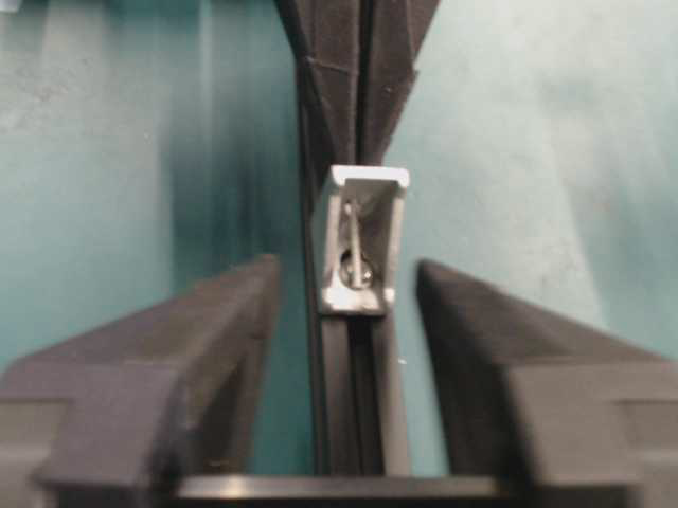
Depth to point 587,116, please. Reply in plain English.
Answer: 10.9 in from the camera.
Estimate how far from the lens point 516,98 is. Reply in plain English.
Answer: About 10.7 in from the camera.
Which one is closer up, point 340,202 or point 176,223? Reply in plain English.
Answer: point 340,202
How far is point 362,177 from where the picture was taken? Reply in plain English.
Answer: 6.3 in or so.
